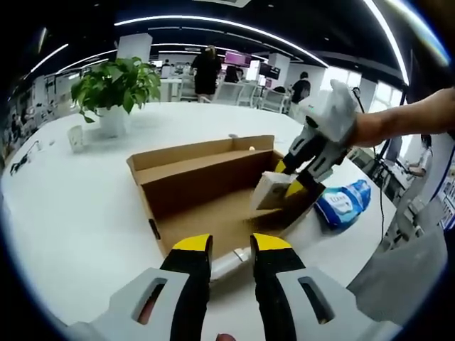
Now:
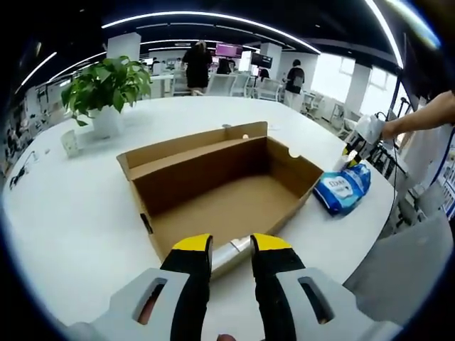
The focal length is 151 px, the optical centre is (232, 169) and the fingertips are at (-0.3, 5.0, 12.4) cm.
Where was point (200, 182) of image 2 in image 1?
[207, 191]
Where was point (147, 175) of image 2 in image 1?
[156, 180]
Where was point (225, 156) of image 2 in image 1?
[232, 167]
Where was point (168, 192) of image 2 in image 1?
[175, 198]
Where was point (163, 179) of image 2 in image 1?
[170, 184]
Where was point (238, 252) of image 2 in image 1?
[240, 261]
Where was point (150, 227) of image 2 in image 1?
[158, 233]
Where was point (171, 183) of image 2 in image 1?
[179, 190]
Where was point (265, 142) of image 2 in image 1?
[271, 155]
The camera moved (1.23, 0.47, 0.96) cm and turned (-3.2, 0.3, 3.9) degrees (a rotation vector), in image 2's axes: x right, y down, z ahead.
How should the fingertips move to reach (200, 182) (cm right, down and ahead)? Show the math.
In image 1: (207, 191)
Lens distortion: small
With the camera's turn undone = (207, 191) rotated by (3.2, -0.3, -3.9) degrees = (208, 184)
Shift in x = 208 - 200 = 8 px, too small to triangulate
Depth ≈ 27.1 cm
Right of the camera ≈ -5.9 cm
Down from the camera ≈ 2.5 cm
From the fingertips = (right, down, depth) - fingertips = (-5.9, 2.5, 27.1) - (-0.3, 5.0, 12.4) = (-5.6, -2.5, 14.7) cm
Between the fingers? no
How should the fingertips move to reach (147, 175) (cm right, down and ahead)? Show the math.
In image 1: (156, 180)
Lens distortion: too large to triangulate
Depth ≈ 18.7 cm
Right of the camera ≈ -12.0 cm
Down from the camera ≈ 0.8 cm
From the fingertips = (right, down, depth) - fingertips = (-12.0, 0.8, 18.7) - (-0.3, 5.0, 12.4) = (-11.7, -4.2, 6.3) cm
Between the fingers? no
